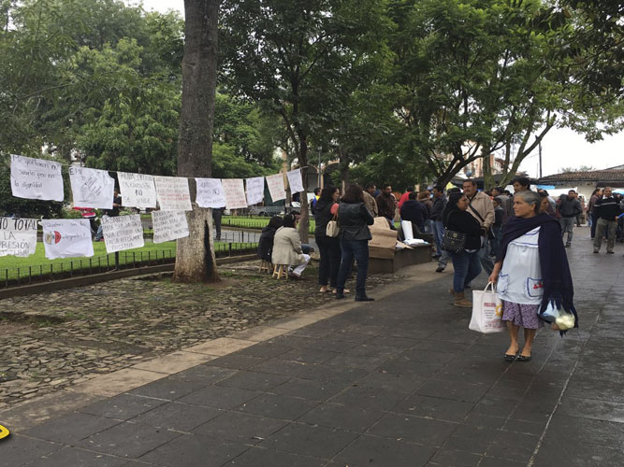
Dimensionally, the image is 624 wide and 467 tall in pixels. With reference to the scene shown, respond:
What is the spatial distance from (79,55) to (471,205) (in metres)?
5.58

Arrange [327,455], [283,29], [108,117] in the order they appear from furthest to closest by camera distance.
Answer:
[108,117] > [283,29] > [327,455]

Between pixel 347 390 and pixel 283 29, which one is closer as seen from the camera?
pixel 347 390

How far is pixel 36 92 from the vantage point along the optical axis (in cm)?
670

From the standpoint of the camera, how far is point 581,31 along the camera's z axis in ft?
28.0

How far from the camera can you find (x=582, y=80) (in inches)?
354

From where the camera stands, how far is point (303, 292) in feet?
32.0

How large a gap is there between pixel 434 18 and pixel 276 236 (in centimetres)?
1066

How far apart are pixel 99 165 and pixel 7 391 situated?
3003 centimetres

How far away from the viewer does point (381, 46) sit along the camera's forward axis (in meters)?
13.2

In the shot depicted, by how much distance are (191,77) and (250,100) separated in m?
3.21

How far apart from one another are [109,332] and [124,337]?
1.20 feet

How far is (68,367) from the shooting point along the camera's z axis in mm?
5370

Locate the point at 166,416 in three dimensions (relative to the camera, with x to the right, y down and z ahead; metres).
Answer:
(-0.98, 1.23, 4.06)

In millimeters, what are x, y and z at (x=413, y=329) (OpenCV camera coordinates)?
(1132, 1075, 6824)

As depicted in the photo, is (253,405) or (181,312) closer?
(253,405)

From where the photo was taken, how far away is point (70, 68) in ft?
24.3

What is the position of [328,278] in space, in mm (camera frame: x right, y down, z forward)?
(289, 783, 10462)

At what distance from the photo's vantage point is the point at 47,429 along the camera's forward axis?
12.5ft

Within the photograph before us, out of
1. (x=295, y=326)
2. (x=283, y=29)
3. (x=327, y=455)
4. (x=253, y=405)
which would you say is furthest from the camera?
(x=283, y=29)

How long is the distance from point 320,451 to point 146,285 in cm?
740

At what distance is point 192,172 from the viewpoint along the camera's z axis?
33.1 ft

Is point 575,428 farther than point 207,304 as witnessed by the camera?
No
